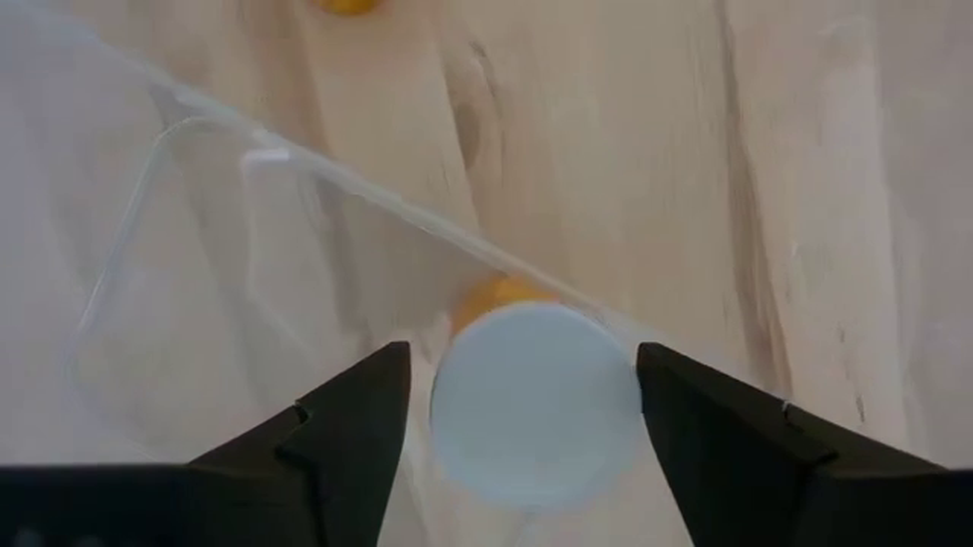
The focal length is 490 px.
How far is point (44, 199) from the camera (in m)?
0.161
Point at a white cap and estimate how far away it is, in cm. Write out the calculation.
Pixel: (535, 415)
Edges: (520, 304), (548, 508)
Size in the image = √((548 - 520)² + (508 - 304)²) = 206 px
Real size ≈ 4.7 cm
Distance from the camera = focal length · real size / size in the image = 490 · 4.7 / 206 = 11.2 cm
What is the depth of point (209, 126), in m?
0.158
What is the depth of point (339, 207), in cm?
16.4
